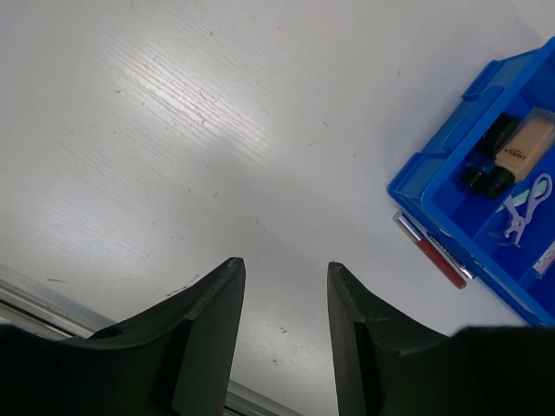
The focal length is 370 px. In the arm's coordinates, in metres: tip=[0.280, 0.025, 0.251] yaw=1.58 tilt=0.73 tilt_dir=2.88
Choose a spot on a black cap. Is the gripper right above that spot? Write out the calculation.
Black cap: pixel (499, 179)
Spot straight below the gripper: (240, 201)
Gap right in the image: about 0.251 m
Gap up in the image: about 0.025 m
Image right, in the arm's axes = (cos(yaw), sin(yaw)) = (cos(1.58), sin(1.58)) = (-0.009, 1.000)
Image up, in the arm's axes = (-sin(yaw), cos(yaw)) = (-1.000, -0.009)
Move = gap right * image right + gap up * image up = 0.251 * (-0.009, 1.000) + 0.025 * (-1.000, -0.009) = (-0.027, 0.251) m
Goal = tip + move = (0.280, 0.025) + (-0.027, 0.251) = (0.253, 0.276) m
Distance to move = sqrt((-0.027)^2 + 0.251^2) = 0.252 m
Lined up (within 0.02 m)? 0.252 >= 0.02, so no
